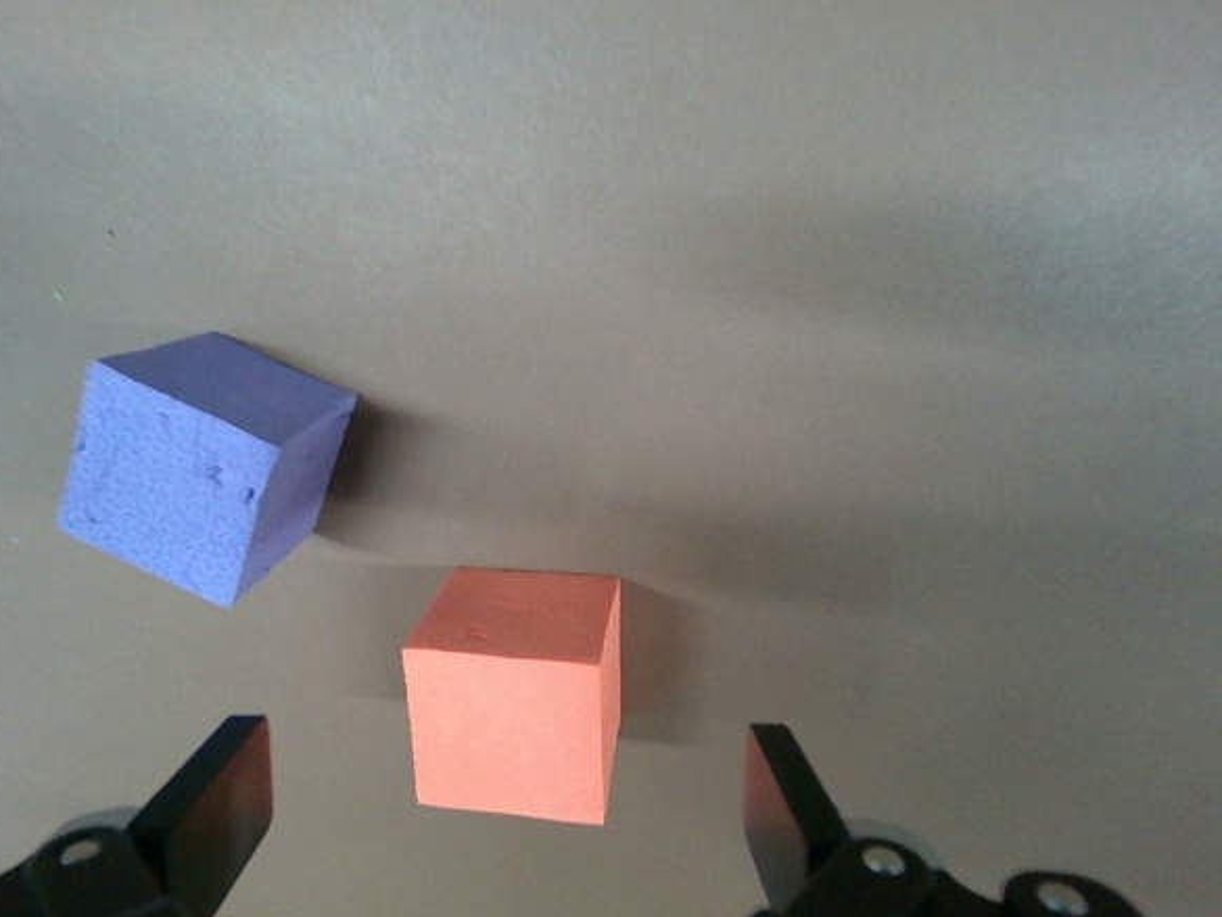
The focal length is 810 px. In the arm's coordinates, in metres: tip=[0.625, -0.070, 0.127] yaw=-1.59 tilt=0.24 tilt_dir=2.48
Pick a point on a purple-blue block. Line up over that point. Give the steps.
Purple-blue block: pixel (207, 441)
Spot straight below the gripper: (584, 533)
Gap right in the picture ≈ -0.101 m
Gap up in the picture ≈ 0.047 m
Picture right, in the arm's axes = (cos(yaw), sin(yaw)) = (cos(-1.59), sin(-1.59)) = (-0.019, -1.000)
Picture up, in the arm's axes = (-sin(yaw), cos(yaw)) = (1.000, -0.019)
Move = gap right × picture right + gap up × picture up = -0.101 × (-0.019, -1.000) + 0.047 × (1.000, -0.019) = (0.049, 0.100) m
Target = tip + move = (0.625, -0.070) + (0.049, 0.100) = (0.674, 0.030) m
Distance to move = √(0.049² + 0.100²) = 0.111 m
Lined up before moving (within 0.02 m)? 0.111 ≥ 0.02, so no
